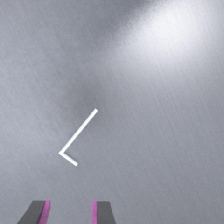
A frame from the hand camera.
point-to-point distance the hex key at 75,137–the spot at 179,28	13.5 centimetres.
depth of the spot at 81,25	22.0 centimetres.
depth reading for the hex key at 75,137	23.9 centimetres.
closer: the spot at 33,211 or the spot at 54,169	The spot at 33,211.
